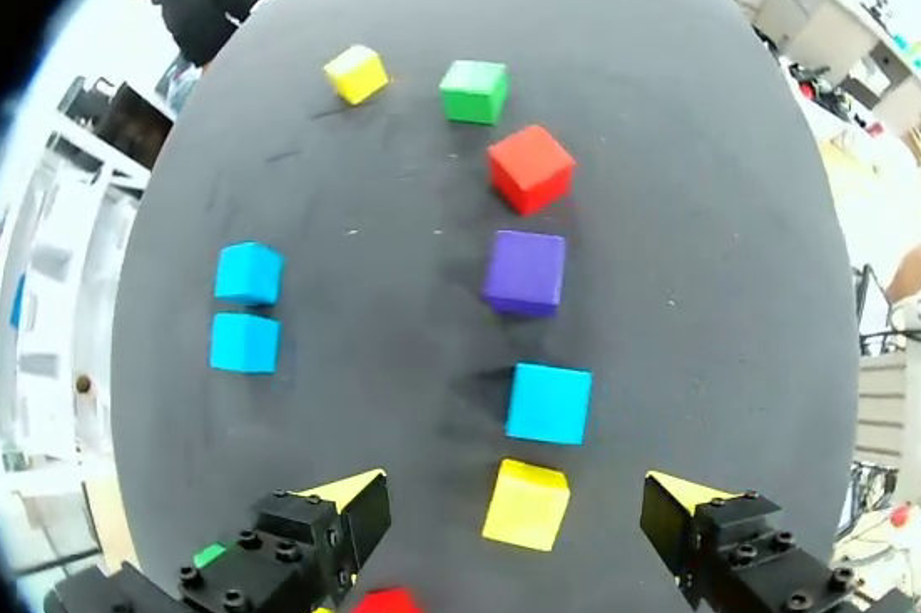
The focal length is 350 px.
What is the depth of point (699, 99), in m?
0.18
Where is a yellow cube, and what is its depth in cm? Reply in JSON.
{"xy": [529, 500], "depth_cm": 13.3}
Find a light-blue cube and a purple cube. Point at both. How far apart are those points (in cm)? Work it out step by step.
Light-blue cube: at (552, 398), depth: about 13.7 cm
Purple cube: at (525, 273), depth: about 14.2 cm
Gap across the image: about 5.2 cm
Depth gap = 14.2 - 13.7 = 0.5 cm
Distance = sqrt(gap across the image^2 + depth gap^2) = sqrt(5.2^2 + 0.5^2) = 5.2 cm
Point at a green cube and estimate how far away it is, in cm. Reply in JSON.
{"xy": [473, 89], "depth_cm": 15.2}
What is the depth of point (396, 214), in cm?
17.8
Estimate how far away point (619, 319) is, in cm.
17.1
